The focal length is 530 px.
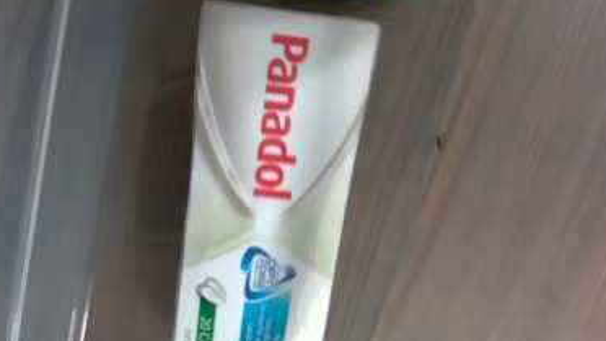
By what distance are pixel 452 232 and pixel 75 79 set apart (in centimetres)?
14.8

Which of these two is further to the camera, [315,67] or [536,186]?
[536,186]

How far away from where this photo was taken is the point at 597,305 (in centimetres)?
21.8

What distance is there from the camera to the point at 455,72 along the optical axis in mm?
195

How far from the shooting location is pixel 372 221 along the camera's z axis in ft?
0.659

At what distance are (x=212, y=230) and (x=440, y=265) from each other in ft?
0.308

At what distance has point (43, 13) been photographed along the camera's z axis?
0.173m

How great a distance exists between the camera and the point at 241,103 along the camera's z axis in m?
0.158

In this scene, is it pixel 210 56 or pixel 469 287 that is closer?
pixel 210 56

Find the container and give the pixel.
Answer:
[13,152]

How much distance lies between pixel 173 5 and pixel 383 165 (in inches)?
3.64

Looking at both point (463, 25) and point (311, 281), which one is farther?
point (463, 25)

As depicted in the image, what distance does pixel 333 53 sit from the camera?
16.0cm

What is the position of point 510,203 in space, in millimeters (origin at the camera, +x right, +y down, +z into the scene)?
(77, 13, 206)

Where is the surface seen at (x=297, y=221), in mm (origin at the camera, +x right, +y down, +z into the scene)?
(-2, 16, 166)

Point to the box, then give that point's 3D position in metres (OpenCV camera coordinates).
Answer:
[272,201], at (-0.010, 0.010, 0.163)

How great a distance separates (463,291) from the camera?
21.1 centimetres

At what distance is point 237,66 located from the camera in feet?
0.515

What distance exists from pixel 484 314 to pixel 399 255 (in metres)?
0.043
